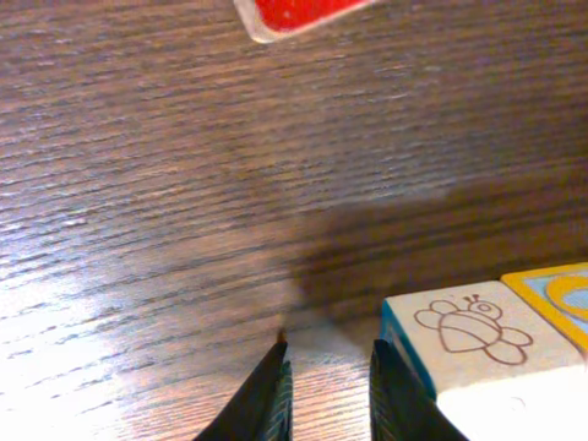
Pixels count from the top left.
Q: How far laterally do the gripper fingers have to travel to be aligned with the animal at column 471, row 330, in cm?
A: From here, 3.0 cm to the right.
